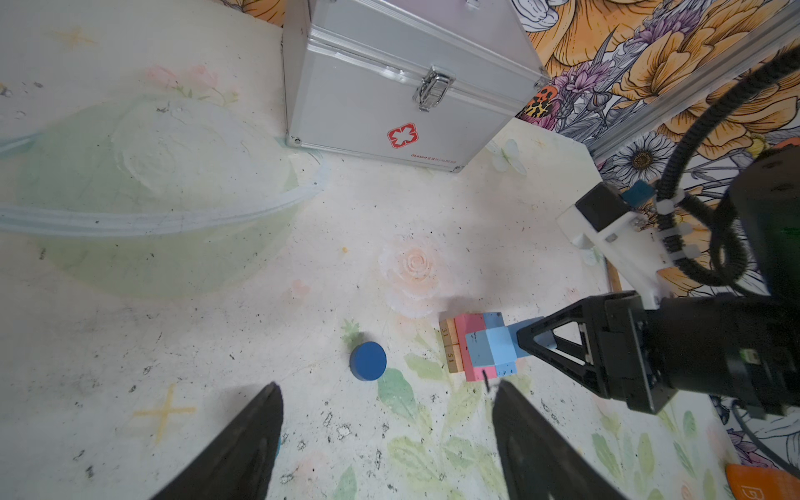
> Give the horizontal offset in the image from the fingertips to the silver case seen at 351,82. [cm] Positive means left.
3.2
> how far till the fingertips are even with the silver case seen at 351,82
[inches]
9.1
